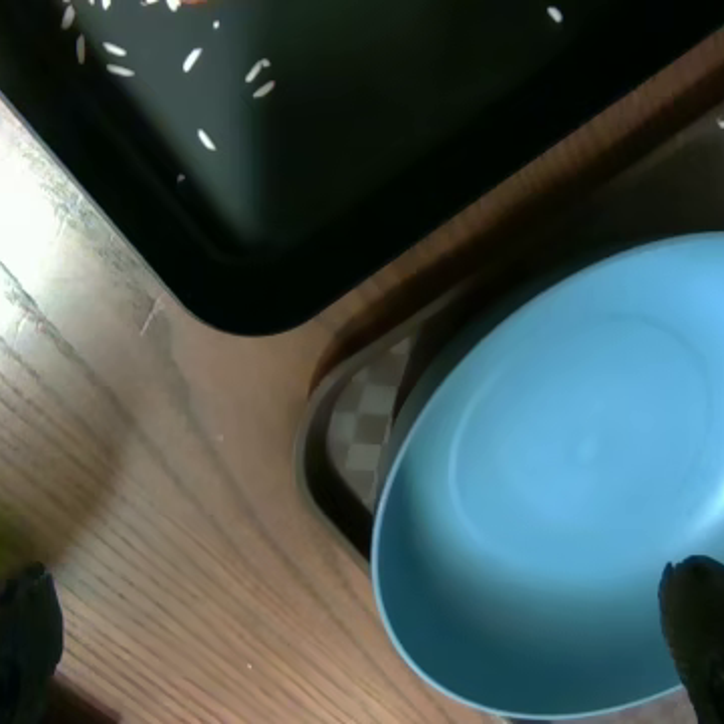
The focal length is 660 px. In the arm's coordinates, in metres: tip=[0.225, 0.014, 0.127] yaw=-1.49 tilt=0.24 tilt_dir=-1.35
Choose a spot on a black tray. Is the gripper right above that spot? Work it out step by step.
Black tray: at (443, 87)
Spot straight below the gripper: (272, 342)
Error right in the picture ~ 0.058 m
Error up in the picture ~ 0.065 m
Picture right, in the arm's axes = (cos(yaw), sin(yaw)) = (cos(-1.49), sin(-1.49)) = (0.081, -0.997)
Picture up, in the arm's axes = (-sin(yaw), cos(yaw)) = (0.997, 0.081)
Move = error right * picture right + error up * picture up = 0.058 * (0.081, -0.997) + 0.065 * (0.997, 0.081) = (0.070, -0.053) m
New position = tip + move = (0.225, 0.014) + (0.070, -0.053) = (0.295, -0.039) m
Distance to move = sqrt(0.070**2 + (-0.053)**2) = 0.088 m
Lined up (within 0.02 m)? 0.088 >= 0.02, so no
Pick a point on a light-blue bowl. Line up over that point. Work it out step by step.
Light-blue bowl: at (658, 425)
Spot straight below the gripper: (272, 342)
Error right in the picture ~ 0.161 m
Error up in the picture ~ -0.062 m
Picture right, in the arm's axes = (cos(yaw), sin(yaw)) = (cos(-1.49), sin(-1.49)) = (0.081, -0.997)
Picture up, in the arm's axes = (-sin(yaw), cos(yaw)) = (0.997, 0.081)
Move = error right * picture right + error up * picture up = 0.161 * (0.081, -0.997) + (-0.062) * (0.997, 0.081) = (-0.049, -0.166) m
New position = tip + move = (0.225, 0.014) + (-0.049, -0.166) = (0.176, -0.152) m
Distance to move = sqrt((-0.049)**2 + (-0.166)**2) = 0.173 m
Lined up already (within 0.02 m)? 0.173 >= 0.02, so no
